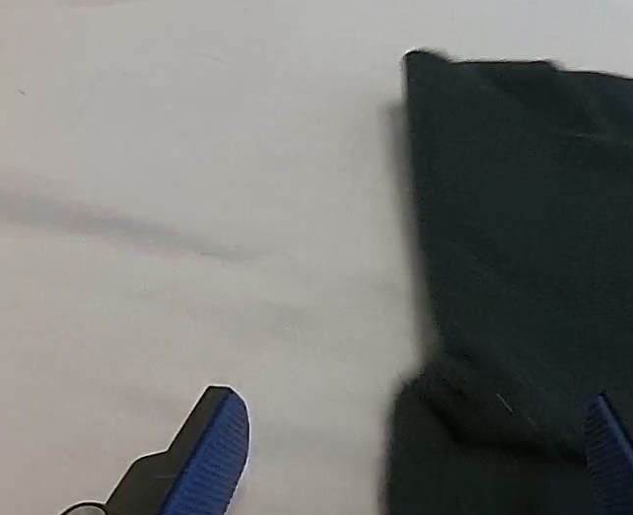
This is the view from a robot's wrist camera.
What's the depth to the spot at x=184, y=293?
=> About 8 in.
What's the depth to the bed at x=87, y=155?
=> About 10 in.
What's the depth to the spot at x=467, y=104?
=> About 10 in.
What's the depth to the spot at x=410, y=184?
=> About 10 in.
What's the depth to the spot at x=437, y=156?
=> About 9 in.
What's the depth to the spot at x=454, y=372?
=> About 7 in.
